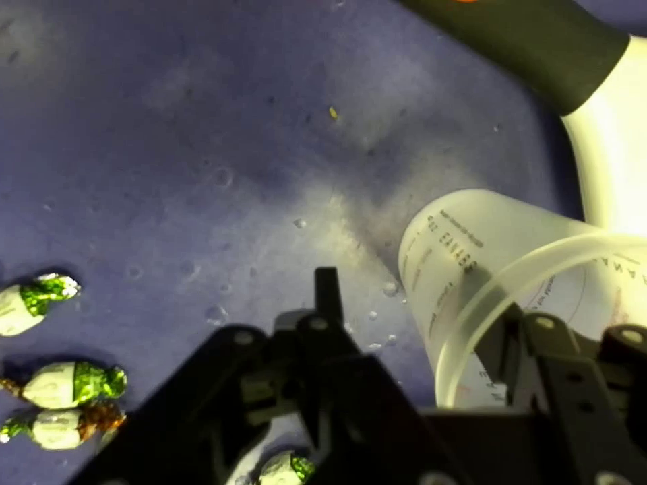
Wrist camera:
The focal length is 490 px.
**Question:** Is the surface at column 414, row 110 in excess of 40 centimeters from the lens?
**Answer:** Nope.

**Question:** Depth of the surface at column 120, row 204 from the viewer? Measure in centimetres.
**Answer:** ~22.0 centimeters.

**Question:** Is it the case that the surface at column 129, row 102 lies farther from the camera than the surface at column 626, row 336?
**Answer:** Yep.

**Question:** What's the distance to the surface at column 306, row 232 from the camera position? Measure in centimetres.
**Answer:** ~23.0 centimeters.

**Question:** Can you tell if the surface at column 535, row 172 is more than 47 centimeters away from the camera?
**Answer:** Nope.

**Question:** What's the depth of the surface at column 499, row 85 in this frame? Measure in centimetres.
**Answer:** ~21.6 centimeters.

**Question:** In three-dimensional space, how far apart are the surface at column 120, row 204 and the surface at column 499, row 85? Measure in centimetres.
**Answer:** ~17.5 centimeters.

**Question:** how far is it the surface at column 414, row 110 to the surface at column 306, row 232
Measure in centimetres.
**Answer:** ~7.2 centimeters.

